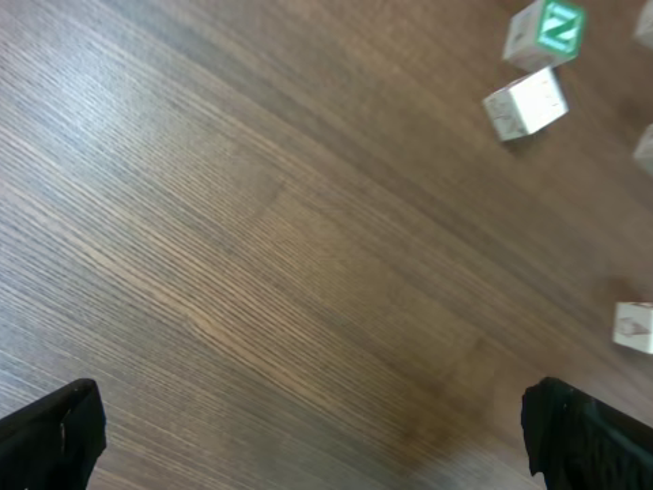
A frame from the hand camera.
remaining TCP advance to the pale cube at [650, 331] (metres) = 0.166
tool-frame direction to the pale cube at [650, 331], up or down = down
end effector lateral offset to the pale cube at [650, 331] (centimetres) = 22.0 right
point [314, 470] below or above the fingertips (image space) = below
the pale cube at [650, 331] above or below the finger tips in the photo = above
